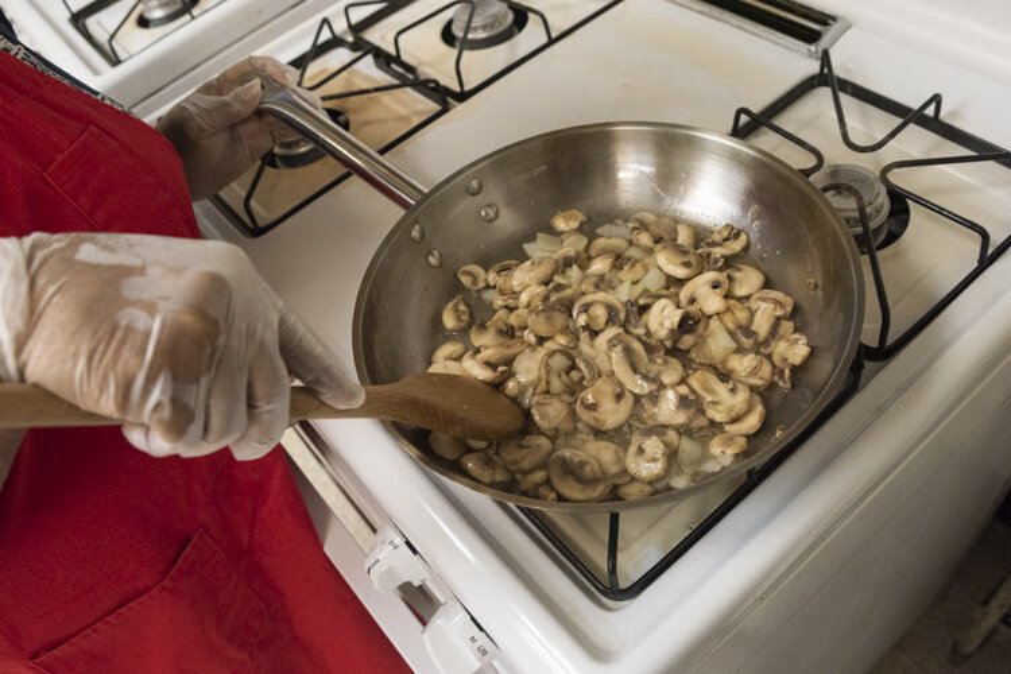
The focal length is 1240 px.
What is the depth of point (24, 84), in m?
0.77
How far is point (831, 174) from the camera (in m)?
0.79
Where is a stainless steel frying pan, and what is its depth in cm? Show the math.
Position in the image: (601, 196)
Opposite edges: (262, 107), (860, 277)
Span in pixels = sqrt((860 - 262)^2 + (277 - 107)^2) = 622 px
Actual span ≈ 40.1 cm
Distance from the camera = focal length * actual span / span in pixels = 1240 * 40.1 / 622 = 79.9 cm
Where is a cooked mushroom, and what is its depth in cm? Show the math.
Position in the image: (719, 395)
Opposite edges: (689, 375), (744, 411)
Span in pixels = sqrt((744 - 689)^2 + (411 - 375)^2) = 66 px
Actual span ≈ 3.8 cm
Distance from the camera = focal length * actual span / span in pixels = 1240 * 3.8 / 66 = 71.4 cm
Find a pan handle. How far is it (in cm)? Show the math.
Position in the image: (339, 143)
Opposite edges: (252, 76), (418, 200)
Span in pixels = sqrt((418 - 252)^2 + (200 - 76)^2) = 207 px
Actual span ≈ 13.4 cm
Distance from the camera = focal length * actual span / span in pixels = 1240 * 13.4 / 207 = 80.3 cm
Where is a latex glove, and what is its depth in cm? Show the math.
Position in the image: (227, 126)
Opposite edges: (186, 181), (282, 64)
Span in pixels = sqrt((282 - 186)^2 + (181 - 64)^2) = 151 px
Actual span ≈ 11.0 cm
Distance from the camera = focal length * actual span / span in pixels = 1240 * 11.0 / 151 = 90.3 cm
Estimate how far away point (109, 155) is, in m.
0.79
